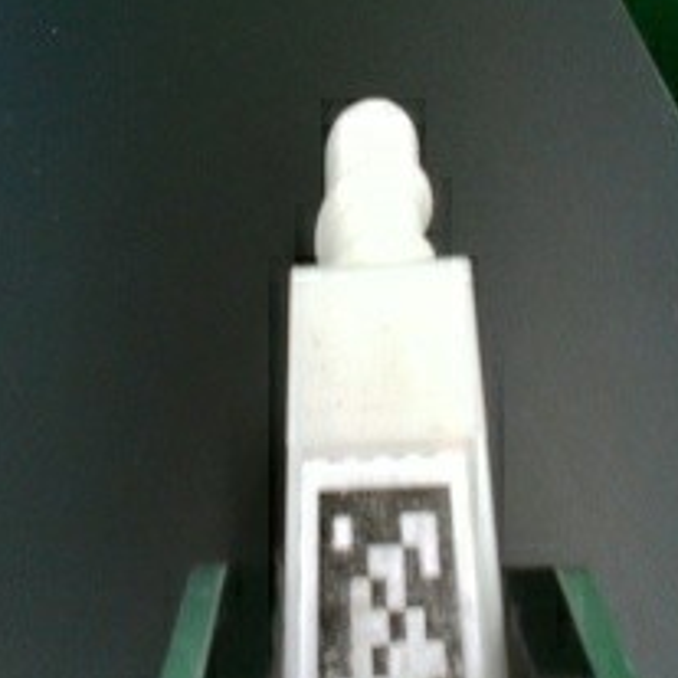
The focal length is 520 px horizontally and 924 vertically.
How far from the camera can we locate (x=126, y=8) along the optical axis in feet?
0.485

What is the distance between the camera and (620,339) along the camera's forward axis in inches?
4.54

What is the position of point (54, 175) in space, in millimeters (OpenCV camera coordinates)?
(-72, -23, 132)

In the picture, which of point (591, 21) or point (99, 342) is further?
point (591, 21)

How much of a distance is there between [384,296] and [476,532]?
0.025 meters

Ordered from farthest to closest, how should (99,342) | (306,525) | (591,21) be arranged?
(591,21) → (99,342) → (306,525)

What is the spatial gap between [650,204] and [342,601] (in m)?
0.100

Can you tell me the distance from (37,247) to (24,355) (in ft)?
0.054

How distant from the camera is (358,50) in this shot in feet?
0.463

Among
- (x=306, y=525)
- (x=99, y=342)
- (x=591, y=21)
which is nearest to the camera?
(x=306, y=525)

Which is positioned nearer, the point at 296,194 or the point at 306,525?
the point at 306,525

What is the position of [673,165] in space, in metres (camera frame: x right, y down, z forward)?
(0.084, -0.024, 0.127)

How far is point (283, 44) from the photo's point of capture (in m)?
0.142

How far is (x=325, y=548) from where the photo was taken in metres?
0.073

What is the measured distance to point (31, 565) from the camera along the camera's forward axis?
4.15 inches

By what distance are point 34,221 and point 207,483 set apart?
61 mm

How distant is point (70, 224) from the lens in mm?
128

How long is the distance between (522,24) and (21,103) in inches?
5.33

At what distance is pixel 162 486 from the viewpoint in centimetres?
10.9

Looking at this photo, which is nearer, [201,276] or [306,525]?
[306,525]

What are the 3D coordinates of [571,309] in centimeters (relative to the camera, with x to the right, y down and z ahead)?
(5.3, -0.4, 11.8)

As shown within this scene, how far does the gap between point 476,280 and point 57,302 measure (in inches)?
3.84

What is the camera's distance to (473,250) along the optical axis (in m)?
0.123
